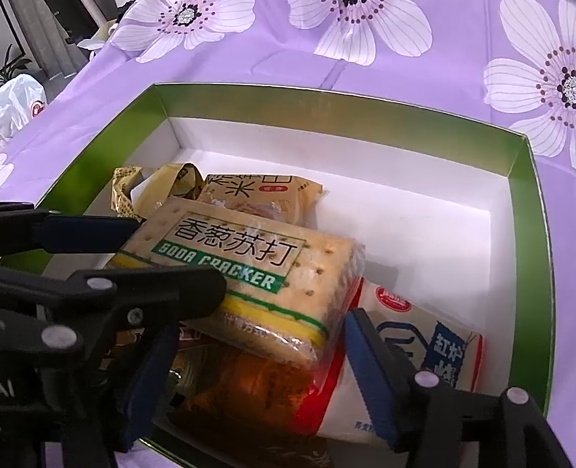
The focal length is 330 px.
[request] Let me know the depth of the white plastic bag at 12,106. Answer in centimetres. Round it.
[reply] Roughly 52cm.
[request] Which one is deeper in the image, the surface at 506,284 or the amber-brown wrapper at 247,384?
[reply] It's the surface at 506,284.
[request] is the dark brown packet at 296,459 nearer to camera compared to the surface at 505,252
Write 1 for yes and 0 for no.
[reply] 1
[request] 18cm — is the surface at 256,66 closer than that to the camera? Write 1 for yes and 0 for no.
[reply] 0
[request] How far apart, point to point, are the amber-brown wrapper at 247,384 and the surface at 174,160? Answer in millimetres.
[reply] About 216mm apart.
